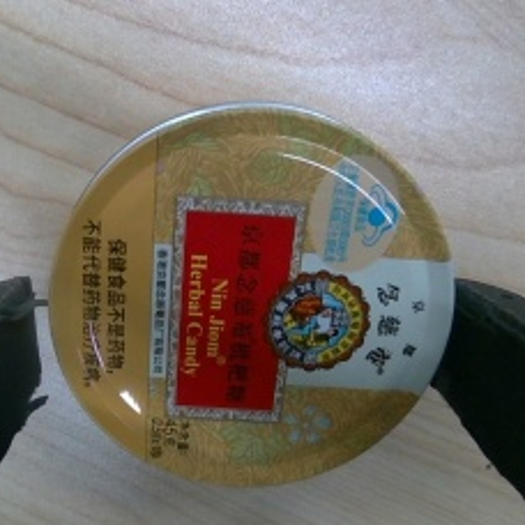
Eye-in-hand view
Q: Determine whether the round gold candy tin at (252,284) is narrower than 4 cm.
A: No
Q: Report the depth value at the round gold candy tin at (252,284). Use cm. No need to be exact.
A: In camera coordinates, the round gold candy tin at (252,284) has a depth of 8 cm.
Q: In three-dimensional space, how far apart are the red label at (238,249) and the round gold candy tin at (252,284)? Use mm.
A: The segment joining the red label at (238,249) and the round gold candy tin at (252,284) has a length of 6 mm.
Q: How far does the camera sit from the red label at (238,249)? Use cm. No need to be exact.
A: The red label at (238,249) has a depth from the camera of 8 cm.
